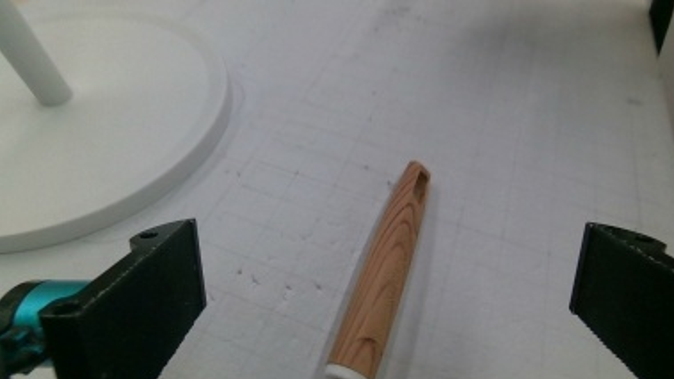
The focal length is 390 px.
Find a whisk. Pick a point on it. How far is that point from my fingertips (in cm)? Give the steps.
Where the fingertips would meet: at (381, 239), depth ≈ 11.4 cm
Whisk: at (385, 267), depth ≈ 16.8 cm
Forward = object depth − fingertip depth = 16.8 − 11.4 = 5.4 cm
Right of the fingertips ≈ 0.6 cm
Down from the fingertips ≈ 1.6 cm
Distance = √(forward² + right² + down²) = √(5.4² + 0.6² + 1.6²) = 5.7 cm
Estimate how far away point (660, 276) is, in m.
0.069
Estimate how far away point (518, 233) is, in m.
0.206
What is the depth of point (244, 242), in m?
0.195
